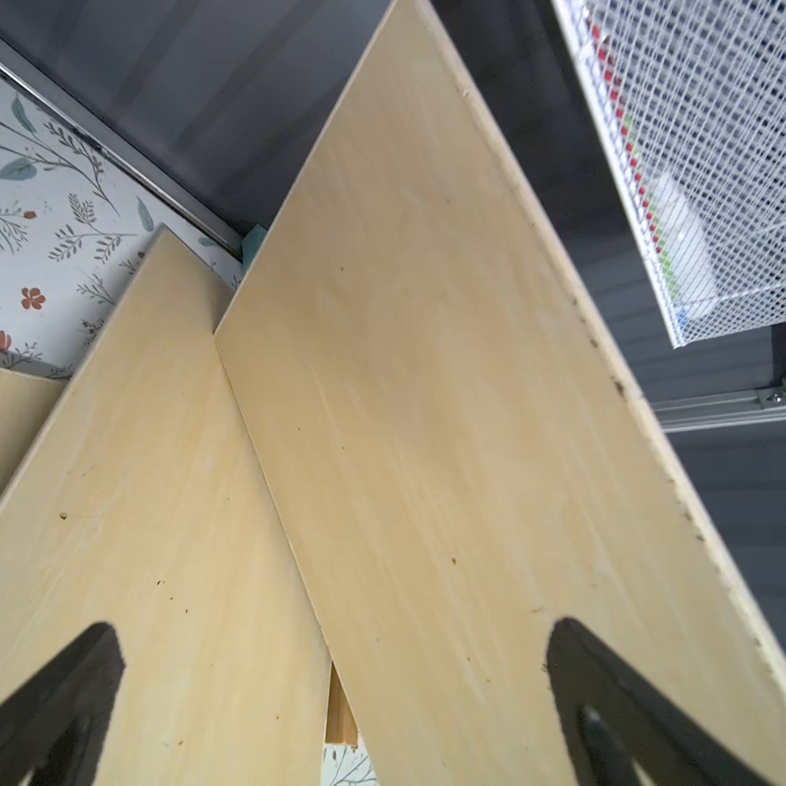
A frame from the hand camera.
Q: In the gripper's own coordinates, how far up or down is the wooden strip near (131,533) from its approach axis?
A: Shift 12.0 cm down.
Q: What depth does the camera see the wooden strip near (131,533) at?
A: 28.9 cm, roughly.
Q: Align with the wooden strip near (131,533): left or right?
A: Going by the photo, left.
